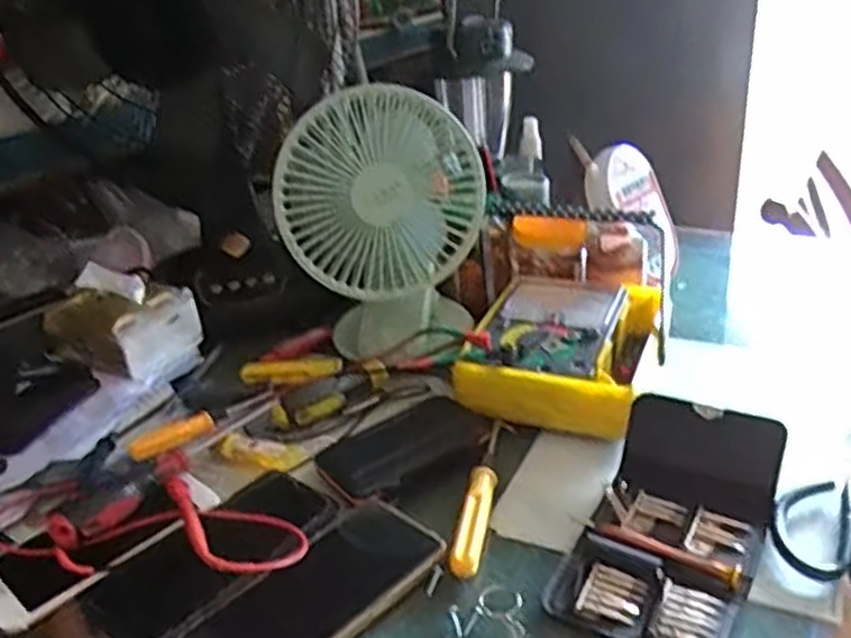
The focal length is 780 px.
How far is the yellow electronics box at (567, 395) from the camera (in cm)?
67.5
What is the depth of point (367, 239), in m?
0.626
